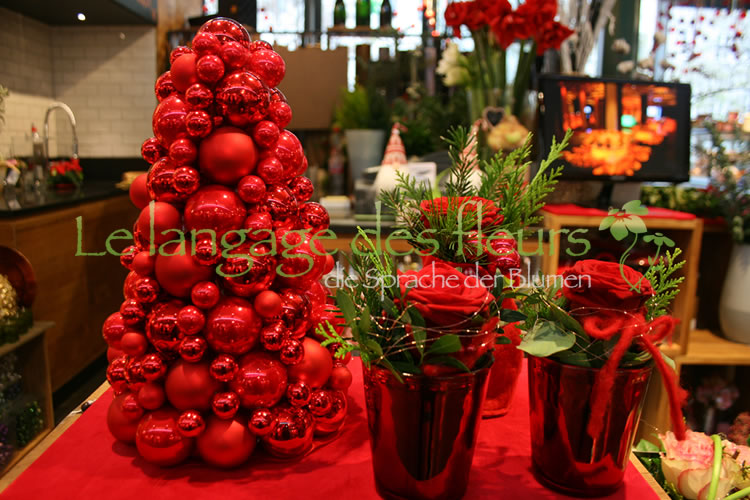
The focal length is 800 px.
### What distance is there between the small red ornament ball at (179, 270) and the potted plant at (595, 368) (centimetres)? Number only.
43.6

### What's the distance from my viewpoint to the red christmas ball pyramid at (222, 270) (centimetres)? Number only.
85.4

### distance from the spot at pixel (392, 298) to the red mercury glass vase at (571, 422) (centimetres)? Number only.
21.6

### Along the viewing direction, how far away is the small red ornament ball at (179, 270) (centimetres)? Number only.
84.8

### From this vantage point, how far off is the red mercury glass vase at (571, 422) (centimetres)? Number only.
79.9

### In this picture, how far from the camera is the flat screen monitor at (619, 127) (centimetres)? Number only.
220.8

